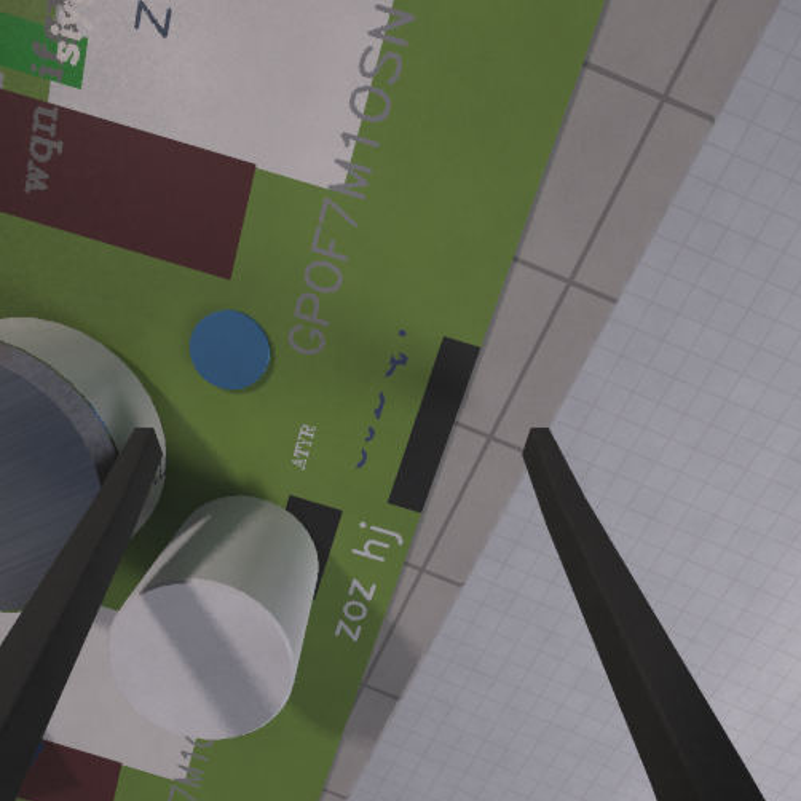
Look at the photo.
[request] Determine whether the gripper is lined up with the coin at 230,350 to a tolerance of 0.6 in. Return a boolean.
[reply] false
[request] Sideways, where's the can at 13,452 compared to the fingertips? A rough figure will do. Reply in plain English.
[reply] Roughly 3 in left.
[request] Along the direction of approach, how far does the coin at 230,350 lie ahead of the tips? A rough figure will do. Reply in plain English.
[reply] 1 in.
